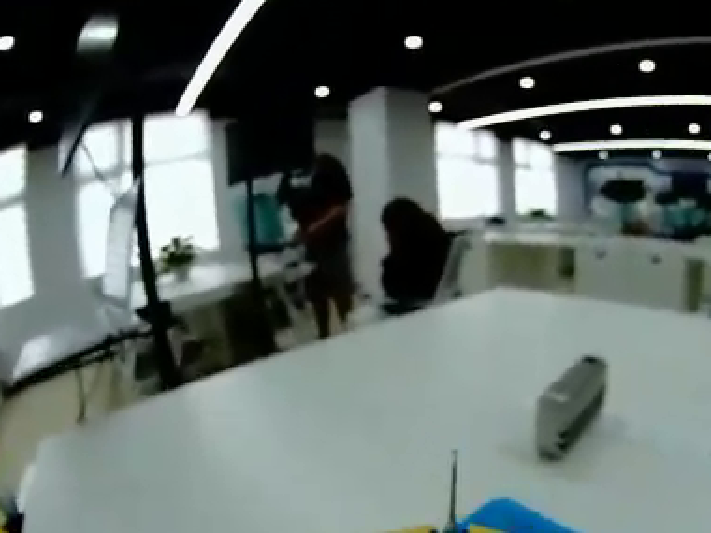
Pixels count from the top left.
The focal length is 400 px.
How much distance separates the camera from the spot at (562, 257)? Give it in meters. No need to be exact.

3.4

How much distance separates the camera from the spot at (453, 380)? Give it in meters. No need to be exact.

0.5

How much distance separates the camera from the spot at (204, 169)? Give it in meters. No need to be exact.

4.2

How much distance separates the camera from the spot at (234, 309)? Give it in meters. No need to be exact.

2.8

How much distance separates the camera from the spot at (642, 154)? Give it in meters. No need to be exact.

4.2

